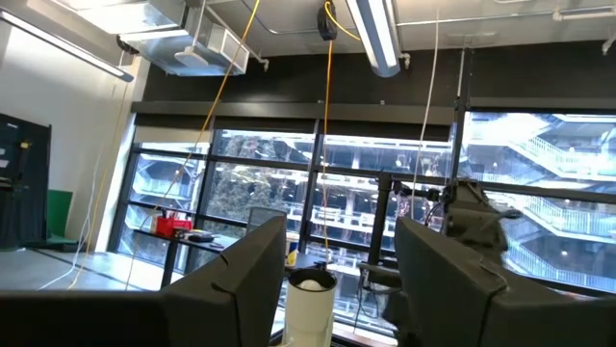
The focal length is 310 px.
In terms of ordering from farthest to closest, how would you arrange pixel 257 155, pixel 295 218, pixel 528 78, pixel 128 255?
pixel 128 255 > pixel 257 155 > pixel 295 218 > pixel 528 78

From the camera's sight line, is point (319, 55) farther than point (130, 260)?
No

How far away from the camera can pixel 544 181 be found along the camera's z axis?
286.1 centimetres

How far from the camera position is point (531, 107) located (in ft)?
9.237

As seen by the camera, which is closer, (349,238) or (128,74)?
(349,238)

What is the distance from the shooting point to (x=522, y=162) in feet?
9.641

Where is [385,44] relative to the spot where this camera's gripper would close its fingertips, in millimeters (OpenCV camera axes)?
(499, -917, 2009)

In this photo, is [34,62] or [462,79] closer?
[462,79]

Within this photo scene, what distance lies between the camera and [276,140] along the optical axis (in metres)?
3.802

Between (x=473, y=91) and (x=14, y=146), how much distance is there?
4.116m

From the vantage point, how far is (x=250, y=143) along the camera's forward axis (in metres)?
3.930

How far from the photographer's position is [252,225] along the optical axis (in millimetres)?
3453

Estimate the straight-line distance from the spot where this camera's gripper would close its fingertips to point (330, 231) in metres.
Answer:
3.360

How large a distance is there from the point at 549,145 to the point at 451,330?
11.700 ft

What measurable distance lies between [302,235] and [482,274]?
11.514 feet

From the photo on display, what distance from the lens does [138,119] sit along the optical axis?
463.3 centimetres

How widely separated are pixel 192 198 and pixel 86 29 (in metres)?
2.330

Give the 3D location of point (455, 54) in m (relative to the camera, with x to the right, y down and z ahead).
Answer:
(1.458, -1.228, 3.114)

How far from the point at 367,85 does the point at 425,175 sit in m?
1.158

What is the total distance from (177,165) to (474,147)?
12.070 ft

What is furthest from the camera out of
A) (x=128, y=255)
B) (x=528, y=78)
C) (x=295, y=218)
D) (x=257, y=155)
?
(x=128, y=255)

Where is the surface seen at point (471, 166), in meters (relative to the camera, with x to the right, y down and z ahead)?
(1.597, -0.103, 3.091)

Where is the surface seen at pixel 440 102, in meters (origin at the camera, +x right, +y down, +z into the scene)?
(1.300, -0.741, 3.117)

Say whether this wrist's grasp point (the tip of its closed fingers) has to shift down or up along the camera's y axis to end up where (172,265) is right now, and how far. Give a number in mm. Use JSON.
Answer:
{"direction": "down", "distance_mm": 789}

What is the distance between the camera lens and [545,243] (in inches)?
110.64

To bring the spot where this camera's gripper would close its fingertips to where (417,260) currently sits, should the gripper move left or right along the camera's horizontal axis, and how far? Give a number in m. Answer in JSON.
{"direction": "right", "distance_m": 0.020}

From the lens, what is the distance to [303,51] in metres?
3.630
